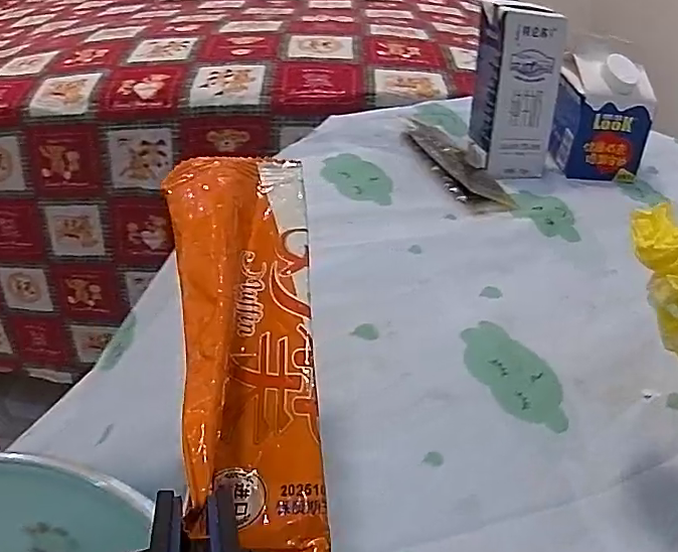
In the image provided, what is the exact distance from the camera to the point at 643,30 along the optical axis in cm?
203.1

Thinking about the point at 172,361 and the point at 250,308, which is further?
the point at 172,361

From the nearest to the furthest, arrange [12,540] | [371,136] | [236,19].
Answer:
[12,540] → [371,136] → [236,19]

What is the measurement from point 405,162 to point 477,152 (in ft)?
0.198

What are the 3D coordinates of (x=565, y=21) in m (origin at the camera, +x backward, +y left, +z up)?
(-0.407, -0.173, 0.185)

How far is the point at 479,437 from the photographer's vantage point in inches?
9.87

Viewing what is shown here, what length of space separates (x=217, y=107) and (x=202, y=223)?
0.493 metres

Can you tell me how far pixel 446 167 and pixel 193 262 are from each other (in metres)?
0.302

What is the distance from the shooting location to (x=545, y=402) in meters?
0.274

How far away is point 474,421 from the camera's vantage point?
0.848 feet

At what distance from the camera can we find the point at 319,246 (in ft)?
1.159

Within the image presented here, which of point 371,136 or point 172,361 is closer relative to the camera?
point 172,361

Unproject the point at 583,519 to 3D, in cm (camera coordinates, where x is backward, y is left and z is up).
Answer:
(-22.1, -10.2, -9.0)

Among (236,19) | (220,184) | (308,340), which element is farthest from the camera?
(236,19)

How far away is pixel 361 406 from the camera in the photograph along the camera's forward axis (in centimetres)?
25.6

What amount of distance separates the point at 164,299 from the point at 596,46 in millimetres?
380

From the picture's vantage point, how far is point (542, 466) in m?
0.242

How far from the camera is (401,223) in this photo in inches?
15.11

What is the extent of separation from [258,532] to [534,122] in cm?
40.4

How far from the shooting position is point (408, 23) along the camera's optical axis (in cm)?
86.5

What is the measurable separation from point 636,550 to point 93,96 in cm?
66.2

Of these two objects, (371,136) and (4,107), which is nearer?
(371,136)

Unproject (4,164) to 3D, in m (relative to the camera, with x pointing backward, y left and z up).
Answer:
(-0.677, 0.401, 0.148)
